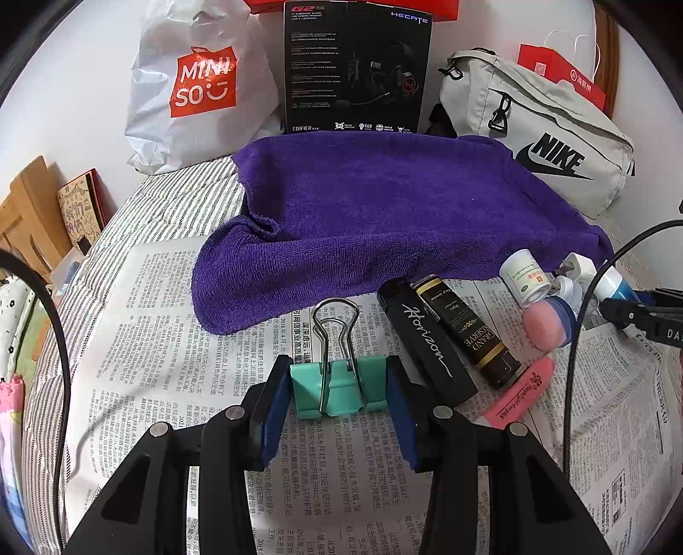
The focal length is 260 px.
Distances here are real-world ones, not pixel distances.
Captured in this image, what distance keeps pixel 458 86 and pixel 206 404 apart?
1.655 ft

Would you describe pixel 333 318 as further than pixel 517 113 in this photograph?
No

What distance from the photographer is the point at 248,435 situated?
6.7cm

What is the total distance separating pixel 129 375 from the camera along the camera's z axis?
4.37 inches

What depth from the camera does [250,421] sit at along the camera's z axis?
0.070m

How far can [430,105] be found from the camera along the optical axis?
0.383m

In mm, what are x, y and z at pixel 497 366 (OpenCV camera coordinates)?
(83, 36, 115)

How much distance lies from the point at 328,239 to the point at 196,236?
4.97 inches

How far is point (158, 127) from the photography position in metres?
0.229

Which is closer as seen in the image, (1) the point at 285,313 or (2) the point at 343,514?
(2) the point at 343,514

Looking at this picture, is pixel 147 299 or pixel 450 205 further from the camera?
pixel 450 205

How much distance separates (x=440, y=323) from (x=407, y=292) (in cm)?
2.6

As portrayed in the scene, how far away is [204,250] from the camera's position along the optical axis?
0.419 ft

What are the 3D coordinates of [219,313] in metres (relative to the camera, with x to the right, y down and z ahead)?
(-0.063, 0.009, 0.129)

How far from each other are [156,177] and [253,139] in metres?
0.155

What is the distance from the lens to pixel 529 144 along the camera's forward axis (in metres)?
0.254

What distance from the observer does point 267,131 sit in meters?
0.321

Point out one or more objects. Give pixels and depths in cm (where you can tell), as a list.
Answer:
- newspaper (171, 342): 12.8 cm
- mint-green binder clip (337, 389): 10.6 cm
- grey Nike bag (542, 141)
- white Miniso bag (192, 86)
- black lighter (427, 337): 12.5 cm
- black headset box (357, 68)
